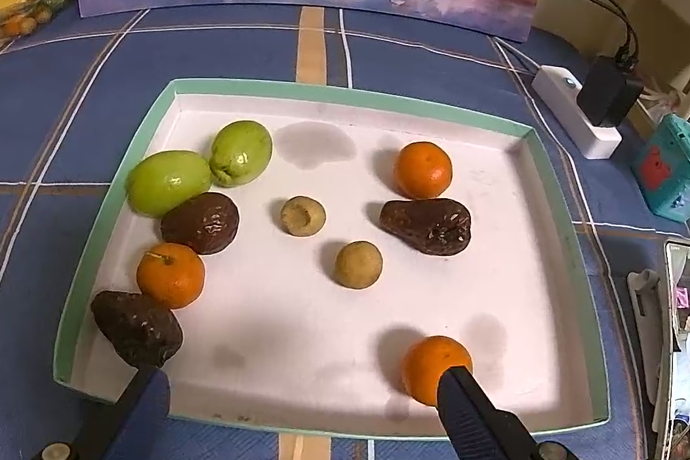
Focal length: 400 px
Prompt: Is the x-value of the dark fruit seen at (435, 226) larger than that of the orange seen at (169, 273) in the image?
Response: yes

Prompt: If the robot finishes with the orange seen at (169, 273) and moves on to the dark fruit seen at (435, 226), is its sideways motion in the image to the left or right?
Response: right

